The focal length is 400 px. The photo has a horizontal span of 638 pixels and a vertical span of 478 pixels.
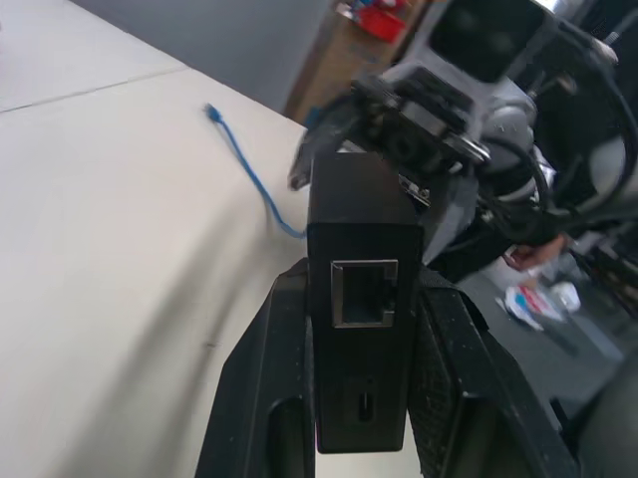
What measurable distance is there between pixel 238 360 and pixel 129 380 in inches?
6.32

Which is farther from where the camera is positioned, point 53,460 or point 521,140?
point 521,140

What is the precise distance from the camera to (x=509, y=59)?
152 mm

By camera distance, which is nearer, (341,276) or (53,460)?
(341,276)

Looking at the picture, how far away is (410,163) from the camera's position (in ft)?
0.573

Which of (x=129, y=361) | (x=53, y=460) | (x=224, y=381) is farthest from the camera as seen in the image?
(x=129, y=361)

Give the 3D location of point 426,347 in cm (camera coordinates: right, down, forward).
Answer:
(1.9, 1.9, 7.1)

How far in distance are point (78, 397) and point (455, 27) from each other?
22.6cm

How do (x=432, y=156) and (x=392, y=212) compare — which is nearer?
(x=392, y=212)

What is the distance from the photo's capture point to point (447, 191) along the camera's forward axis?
167 millimetres

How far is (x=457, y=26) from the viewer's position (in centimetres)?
15.0

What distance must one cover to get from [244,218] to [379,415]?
0.964 feet

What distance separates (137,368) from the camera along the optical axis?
0.661 ft

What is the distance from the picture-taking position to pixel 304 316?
0.244 feet

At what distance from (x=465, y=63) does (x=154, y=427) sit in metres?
0.211

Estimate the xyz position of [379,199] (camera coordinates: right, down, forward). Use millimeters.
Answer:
(12, -9, 81)

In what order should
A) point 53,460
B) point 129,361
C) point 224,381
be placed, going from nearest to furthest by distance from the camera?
1. point 224,381
2. point 53,460
3. point 129,361

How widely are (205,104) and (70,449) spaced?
1.536 feet

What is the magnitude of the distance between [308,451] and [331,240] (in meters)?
0.035

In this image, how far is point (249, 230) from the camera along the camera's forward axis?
348mm

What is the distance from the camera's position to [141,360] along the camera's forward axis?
0.206 m

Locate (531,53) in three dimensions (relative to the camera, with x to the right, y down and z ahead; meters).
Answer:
(0.082, -0.073, 0.150)

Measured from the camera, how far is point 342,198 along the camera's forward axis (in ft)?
0.265
